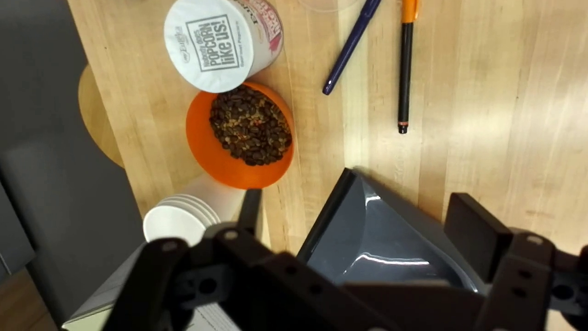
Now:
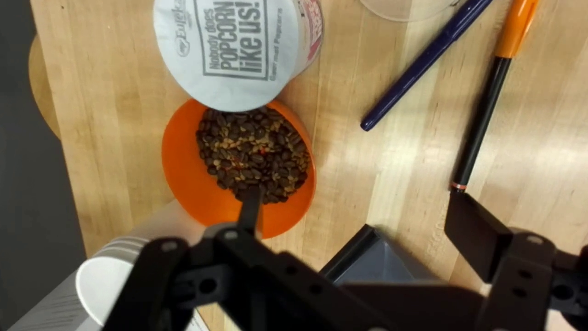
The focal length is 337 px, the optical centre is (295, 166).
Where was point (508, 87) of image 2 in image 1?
[418, 43]
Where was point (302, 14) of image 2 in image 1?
[255, 22]
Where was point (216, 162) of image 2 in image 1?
[227, 138]
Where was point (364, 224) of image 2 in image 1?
[344, 168]
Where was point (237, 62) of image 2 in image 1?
[219, 59]
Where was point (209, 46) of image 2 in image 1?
[201, 52]
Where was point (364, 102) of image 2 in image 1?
[322, 74]
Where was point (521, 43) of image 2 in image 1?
[417, 9]
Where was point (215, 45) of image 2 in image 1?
[204, 51]
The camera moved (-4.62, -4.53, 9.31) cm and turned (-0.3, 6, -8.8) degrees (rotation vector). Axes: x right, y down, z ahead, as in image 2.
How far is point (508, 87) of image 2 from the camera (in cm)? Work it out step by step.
Same point in image 1: (418, 43)
Lens distortion: small
Without the rotation = (418, 43) rotated by (0.3, -6, 8.8) degrees = (396, 62)
Disparity in x = 396 - 508 = -112 px
Pixels from centre = 396 - 295 = 101 px
Depth = (focal length × move right - pixels from centre × move ahead) / disparity = (337 × (-4.62) - 101 × 9.31) / (-112) = (-1556.94 - 940.31) / (-112) = -2497.25 / (-112) = 22.3 cm
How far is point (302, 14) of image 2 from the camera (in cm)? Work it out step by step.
Same point in image 1: (255, 22)
Lens distortion: small
Without the rotation = (255, 22) rotated by (0.3, -6, 8.8) degrees = (242, 11)
Disparity in x = 242 - 302 = -60 px
Pixels from centre = 242 - 295 = -53 px
Depth = (focal length × move right - pixels from centre × move ahead) / disparity = (337 × (-4.62) - (-53) × 9.31) / (-60) = (-1556.94 - (-493.43)) / (-60) = -1063.51 / (-60) = 17.7 cm
